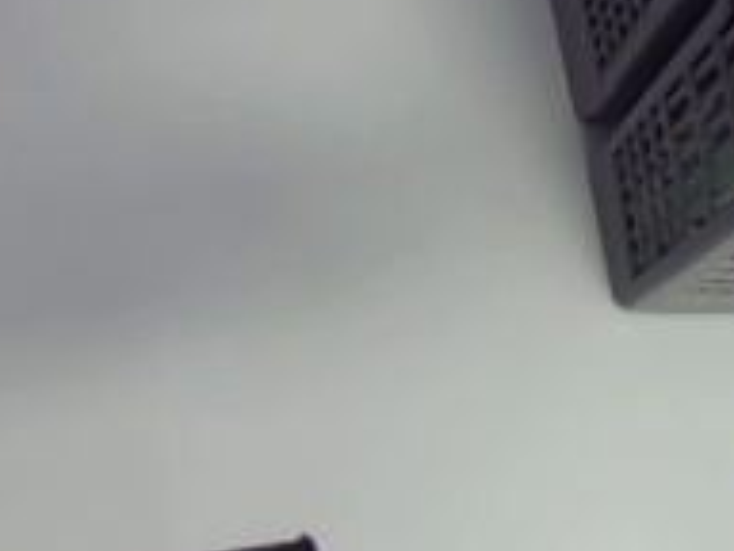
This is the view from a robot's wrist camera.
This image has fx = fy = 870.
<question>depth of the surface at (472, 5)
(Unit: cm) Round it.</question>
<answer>28 centimeters</answer>
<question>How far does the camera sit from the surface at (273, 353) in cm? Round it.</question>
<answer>23 centimeters</answer>
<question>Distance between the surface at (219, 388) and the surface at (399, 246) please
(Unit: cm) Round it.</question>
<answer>6 centimeters</answer>
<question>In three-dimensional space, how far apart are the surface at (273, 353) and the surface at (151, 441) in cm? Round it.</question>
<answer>4 centimeters</answer>
